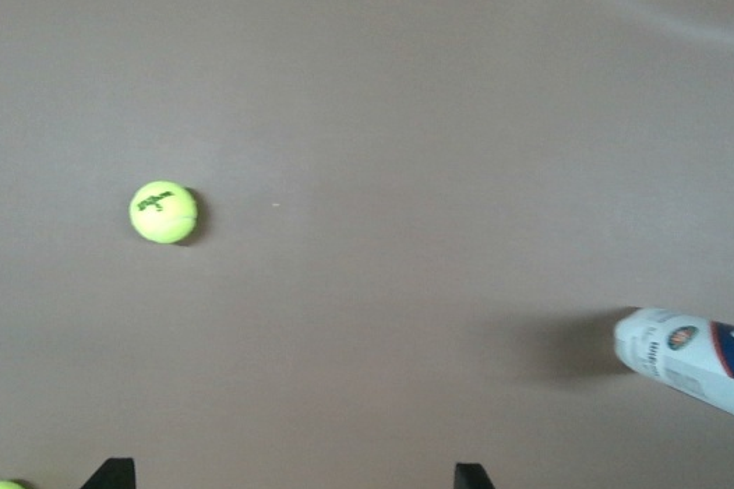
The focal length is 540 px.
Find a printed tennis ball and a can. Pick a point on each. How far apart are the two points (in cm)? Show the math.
Printed tennis ball: at (162, 206), depth ~ 58.1 cm
Can: at (717, 362), depth ~ 43.1 cm
Gap across the image ~ 51.4 cm
Depth gap = 58.1 - 43.1 = 15.0 cm
Straight-line distance = sqrt(gap across the image**2 + depth gap**2) = sqrt(51.4**2 + 15.0**2) = 53.5 cm
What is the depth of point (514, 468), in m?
0.631
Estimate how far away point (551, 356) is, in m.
0.617
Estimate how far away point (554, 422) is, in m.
0.623
